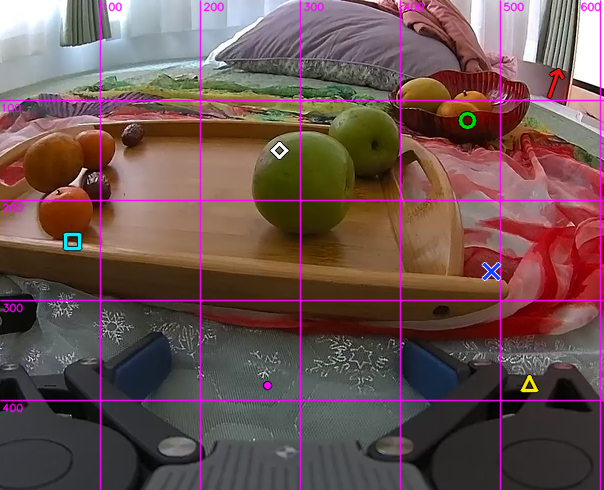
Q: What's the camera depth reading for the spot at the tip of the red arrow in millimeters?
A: Around 1267 millimetres.
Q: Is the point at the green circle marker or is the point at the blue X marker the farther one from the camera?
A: The point at the green circle marker is more distant.
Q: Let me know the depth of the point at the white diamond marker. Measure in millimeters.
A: 192 millimetres from the camera.
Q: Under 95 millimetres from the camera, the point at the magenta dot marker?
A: no
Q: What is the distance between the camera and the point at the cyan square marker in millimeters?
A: Roughly 199 millimetres from the viewpoint.
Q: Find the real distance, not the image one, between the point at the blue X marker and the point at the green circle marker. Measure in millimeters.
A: About 326 millimetres.
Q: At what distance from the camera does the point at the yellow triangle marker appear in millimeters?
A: About 74 millimetres from the camera.
